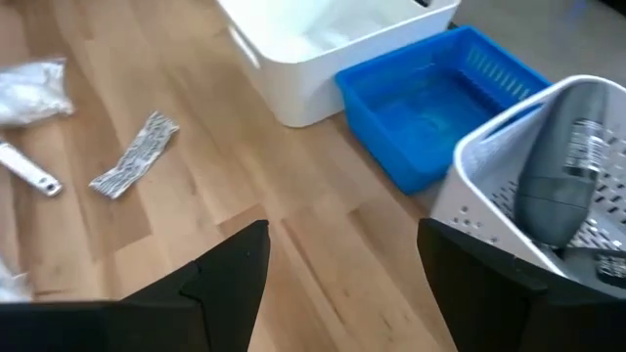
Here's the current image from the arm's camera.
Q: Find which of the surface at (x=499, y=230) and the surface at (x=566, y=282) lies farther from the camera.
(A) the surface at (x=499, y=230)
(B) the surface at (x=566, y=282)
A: (A)
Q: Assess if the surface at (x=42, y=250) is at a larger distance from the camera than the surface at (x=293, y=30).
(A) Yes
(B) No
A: (B)
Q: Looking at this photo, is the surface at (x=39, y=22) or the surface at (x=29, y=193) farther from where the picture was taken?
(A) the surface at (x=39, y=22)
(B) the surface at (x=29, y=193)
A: (A)
